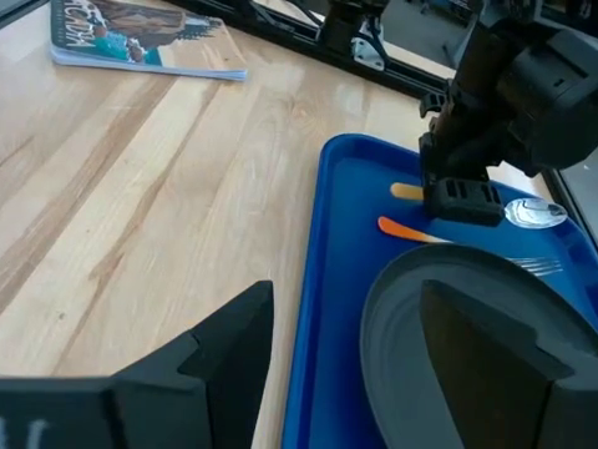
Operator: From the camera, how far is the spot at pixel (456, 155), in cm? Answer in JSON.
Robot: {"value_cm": 36.0}
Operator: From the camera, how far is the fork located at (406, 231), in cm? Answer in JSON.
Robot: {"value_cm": 41.2}
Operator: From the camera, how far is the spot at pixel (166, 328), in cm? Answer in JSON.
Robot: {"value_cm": 27.1}
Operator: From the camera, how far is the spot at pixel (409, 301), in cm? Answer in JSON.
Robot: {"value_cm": 33.3}
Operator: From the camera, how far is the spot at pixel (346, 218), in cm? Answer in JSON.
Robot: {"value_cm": 39.8}
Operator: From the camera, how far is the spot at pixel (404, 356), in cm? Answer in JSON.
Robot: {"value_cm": 30.6}
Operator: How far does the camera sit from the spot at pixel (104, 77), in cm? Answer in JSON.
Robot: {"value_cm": 41.7}
